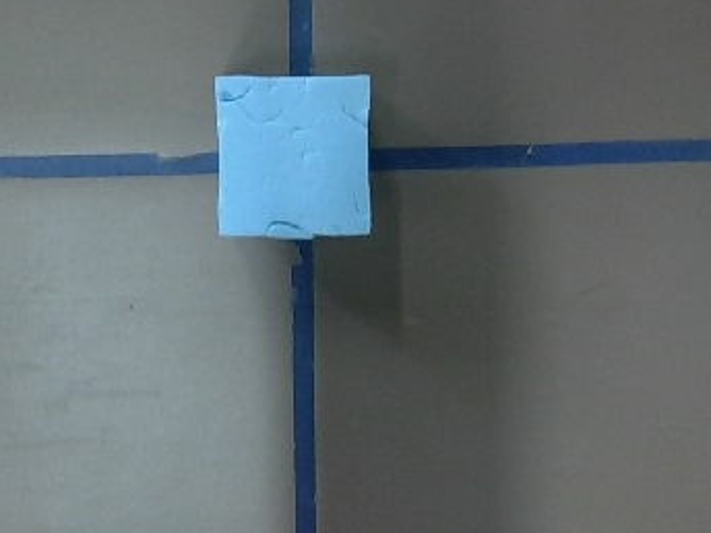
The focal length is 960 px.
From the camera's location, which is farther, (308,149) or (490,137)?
(490,137)

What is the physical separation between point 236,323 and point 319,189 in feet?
0.27

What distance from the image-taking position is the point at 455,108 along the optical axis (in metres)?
0.40

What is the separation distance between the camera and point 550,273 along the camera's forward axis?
1.373 ft

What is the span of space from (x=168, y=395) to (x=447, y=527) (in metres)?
0.14

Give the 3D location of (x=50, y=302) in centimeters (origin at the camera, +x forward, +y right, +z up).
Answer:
(40.7, -13.2, -1.6)

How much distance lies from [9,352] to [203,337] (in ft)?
0.28

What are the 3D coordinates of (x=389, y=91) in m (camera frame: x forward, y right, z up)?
(0.393, 0.014, 0.071)

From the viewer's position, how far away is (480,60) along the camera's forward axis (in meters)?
0.39

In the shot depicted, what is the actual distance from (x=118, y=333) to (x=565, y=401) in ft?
0.65

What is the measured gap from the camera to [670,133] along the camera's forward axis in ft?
1.35

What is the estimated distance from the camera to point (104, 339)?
413mm

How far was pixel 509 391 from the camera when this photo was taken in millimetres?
428

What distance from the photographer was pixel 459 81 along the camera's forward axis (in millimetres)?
395

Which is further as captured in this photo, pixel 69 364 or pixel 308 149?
pixel 69 364

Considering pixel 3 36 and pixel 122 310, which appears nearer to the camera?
pixel 3 36

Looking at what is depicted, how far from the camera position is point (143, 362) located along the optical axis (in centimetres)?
41.8

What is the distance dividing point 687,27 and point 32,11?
26.6 cm

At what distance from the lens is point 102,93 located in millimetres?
388

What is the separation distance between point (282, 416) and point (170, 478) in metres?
0.06

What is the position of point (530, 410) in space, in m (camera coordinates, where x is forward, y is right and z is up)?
(0.431, 0.076, -0.063)
